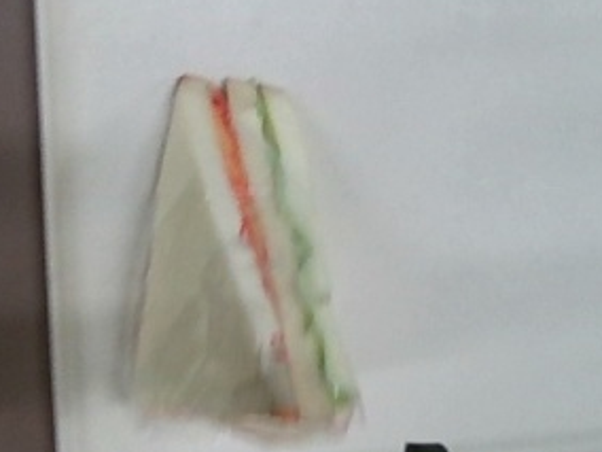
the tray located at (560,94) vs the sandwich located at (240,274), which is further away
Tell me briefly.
The tray.
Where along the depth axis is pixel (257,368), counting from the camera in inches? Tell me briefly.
11.7 inches.
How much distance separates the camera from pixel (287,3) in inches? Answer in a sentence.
The camera is 13.6 inches from pixel (287,3).
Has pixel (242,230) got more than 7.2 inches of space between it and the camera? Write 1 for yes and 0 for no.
1
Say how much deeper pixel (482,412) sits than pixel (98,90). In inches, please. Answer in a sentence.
My estimate is 3.2 inches.
